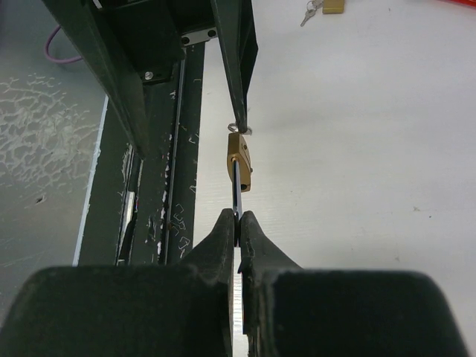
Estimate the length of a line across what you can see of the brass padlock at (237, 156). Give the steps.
Real size: about 3.8 cm
Edges: (234, 132), (243, 191)
Size in the image = sqrt((243 - 234)^2 + (191 - 132)^2) = 60 px
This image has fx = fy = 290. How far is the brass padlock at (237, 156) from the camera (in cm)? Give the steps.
Distance from the camera = focal length * real size / size in the image = 290 * 3.8 / 60 = 18.4 cm
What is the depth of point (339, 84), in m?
0.403
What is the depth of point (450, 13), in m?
0.403
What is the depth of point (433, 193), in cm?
32.8
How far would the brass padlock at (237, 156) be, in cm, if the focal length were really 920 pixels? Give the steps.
Distance from the camera = focal length * real size / size in the image = 920 * 3.8 / 60 = 58.3 cm
